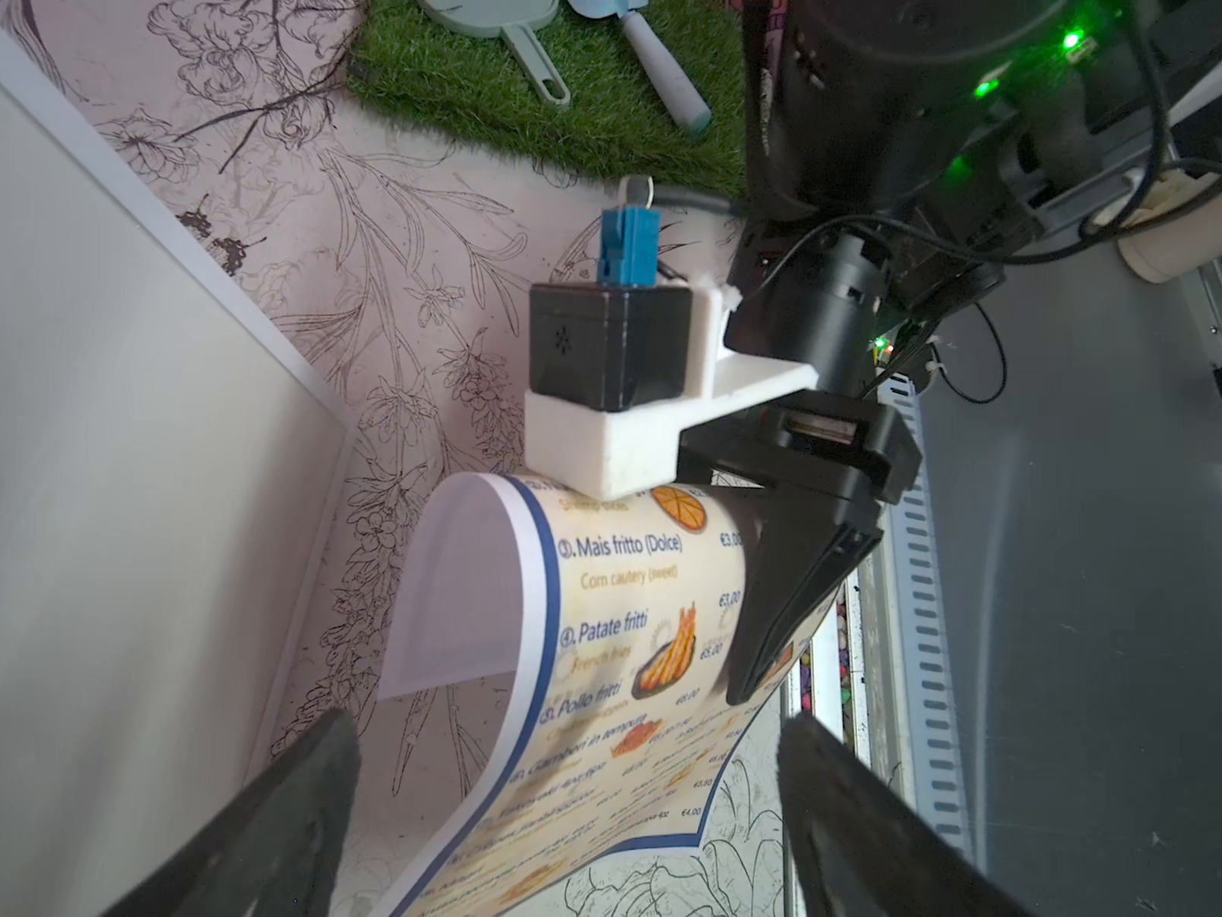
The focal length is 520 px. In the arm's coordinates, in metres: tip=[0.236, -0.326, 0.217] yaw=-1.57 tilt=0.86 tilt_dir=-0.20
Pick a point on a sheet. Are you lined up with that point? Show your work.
Sheet: at (626, 620)
Where the gripper would land if lowered vertically: (551, 727)
Offset right in the picture: about 0.019 m
Offset up in the picture: about 0.021 m
Picture right, in the arm's axes = (cos(yaw), sin(yaw)) = (cos(-1.57), sin(-1.57)) = (0.001, -1.000)
Picture up, in the arm's axes = (-sin(yaw), cos(yaw)) = (1.000, 0.001)
Move = offset right * picture right + offset up * picture up = 0.019 * (0.001, -1.000) + 0.021 * (1.000, 0.001) = (0.021, -0.019) m
Target = tip + move = (0.236, -0.326) + (0.021, -0.019) = (0.257, -0.345) m
Distance to move = sqrt(0.021^2 + (-0.019)^2) = 0.028 m
Lined up (within 0.02 m)? 0.028 >= 0.02, so no
